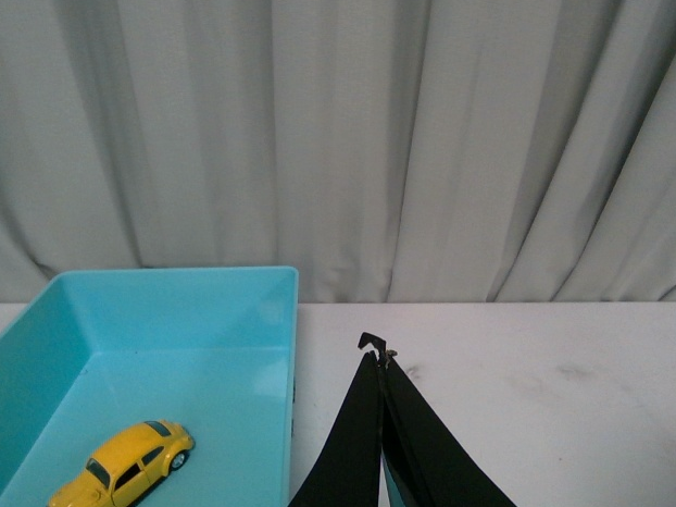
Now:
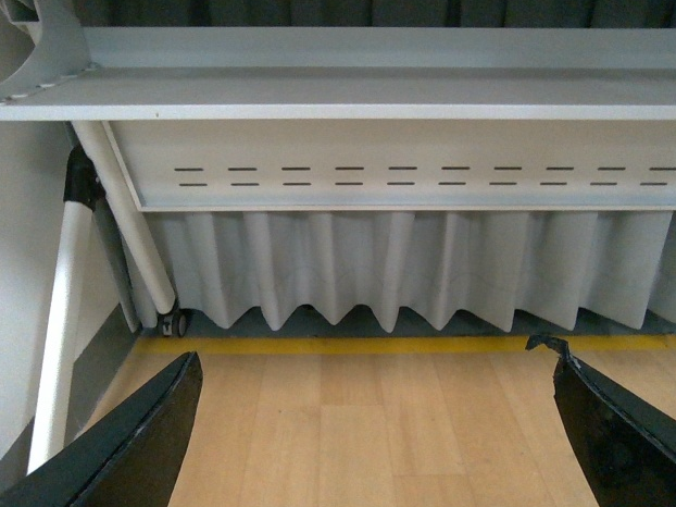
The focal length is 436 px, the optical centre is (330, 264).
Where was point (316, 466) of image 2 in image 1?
hidden
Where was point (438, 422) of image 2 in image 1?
hidden
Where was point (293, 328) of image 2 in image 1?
hidden
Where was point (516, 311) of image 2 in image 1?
hidden
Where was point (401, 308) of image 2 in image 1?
hidden
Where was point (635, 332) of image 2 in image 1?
hidden
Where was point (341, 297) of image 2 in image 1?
hidden
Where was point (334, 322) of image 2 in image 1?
hidden
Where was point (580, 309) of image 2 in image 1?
hidden
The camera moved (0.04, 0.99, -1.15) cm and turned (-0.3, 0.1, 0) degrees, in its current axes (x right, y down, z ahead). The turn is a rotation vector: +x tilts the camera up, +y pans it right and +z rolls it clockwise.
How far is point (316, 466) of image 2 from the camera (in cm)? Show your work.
Same point in image 1: hidden, so can't triangulate
Estimated depth ≈ 68.6 cm
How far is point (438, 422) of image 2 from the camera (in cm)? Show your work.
Same point in image 1: hidden, so can't triangulate
Estimated depth ≈ 75.6 cm
